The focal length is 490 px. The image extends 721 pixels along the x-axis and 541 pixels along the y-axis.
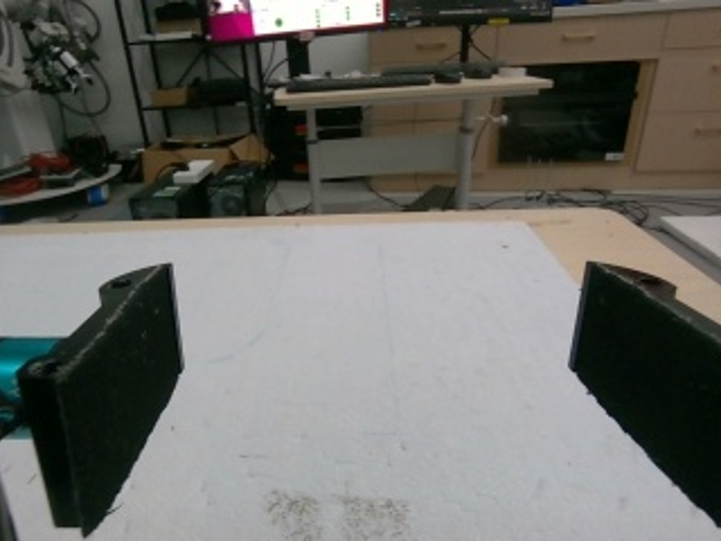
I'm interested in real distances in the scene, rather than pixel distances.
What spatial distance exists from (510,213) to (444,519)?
14.31 inches

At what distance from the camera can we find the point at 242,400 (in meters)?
0.228

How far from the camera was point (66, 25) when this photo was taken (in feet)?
9.104

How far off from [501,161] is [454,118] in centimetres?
35.5

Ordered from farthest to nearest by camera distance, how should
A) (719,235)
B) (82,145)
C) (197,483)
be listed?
(82,145), (719,235), (197,483)

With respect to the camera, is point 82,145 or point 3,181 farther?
point 82,145

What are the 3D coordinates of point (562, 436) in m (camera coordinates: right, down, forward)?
(0.083, 0.069, 0.208)

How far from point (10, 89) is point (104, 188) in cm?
69.3

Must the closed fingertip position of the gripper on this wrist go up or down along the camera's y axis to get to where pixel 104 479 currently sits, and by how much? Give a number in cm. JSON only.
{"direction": "down", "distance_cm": 2.5}

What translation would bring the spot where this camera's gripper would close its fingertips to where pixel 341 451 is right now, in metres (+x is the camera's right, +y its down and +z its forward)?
(-0.009, 0.068, 0.088)

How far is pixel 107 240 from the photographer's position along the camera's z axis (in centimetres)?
42.1

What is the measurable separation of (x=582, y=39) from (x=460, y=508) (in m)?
2.678

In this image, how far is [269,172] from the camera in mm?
2843

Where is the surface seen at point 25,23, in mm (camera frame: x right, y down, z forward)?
(-1879, -1388, 2596)

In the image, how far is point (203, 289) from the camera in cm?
33.1

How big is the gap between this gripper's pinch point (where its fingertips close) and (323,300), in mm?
202

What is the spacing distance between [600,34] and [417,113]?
2.934ft

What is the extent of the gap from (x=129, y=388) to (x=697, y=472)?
3.48 inches

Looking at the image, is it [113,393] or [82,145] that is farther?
[82,145]

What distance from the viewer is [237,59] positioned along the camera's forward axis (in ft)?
10.448

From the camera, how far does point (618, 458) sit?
19.7cm

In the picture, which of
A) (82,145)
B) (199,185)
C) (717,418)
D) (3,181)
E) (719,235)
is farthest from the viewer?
(82,145)

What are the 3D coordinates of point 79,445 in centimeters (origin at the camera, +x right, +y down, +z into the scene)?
(-3.8, 2.4, 6.4)

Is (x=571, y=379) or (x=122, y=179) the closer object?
(x=571, y=379)

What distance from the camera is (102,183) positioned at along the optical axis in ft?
9.299

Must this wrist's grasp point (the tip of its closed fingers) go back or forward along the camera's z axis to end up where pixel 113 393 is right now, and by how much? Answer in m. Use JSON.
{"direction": "back", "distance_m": 0.040}

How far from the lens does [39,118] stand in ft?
9.009
